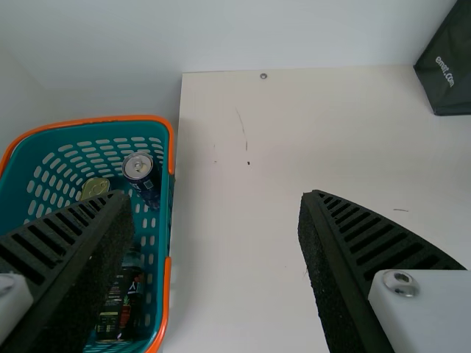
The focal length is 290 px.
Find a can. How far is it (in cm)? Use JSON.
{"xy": [96, 187], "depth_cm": 58.9}
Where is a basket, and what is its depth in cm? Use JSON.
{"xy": [46, 165], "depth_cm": 51.4}
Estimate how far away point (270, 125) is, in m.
0.535
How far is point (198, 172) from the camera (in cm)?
49.7
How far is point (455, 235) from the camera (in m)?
0.432
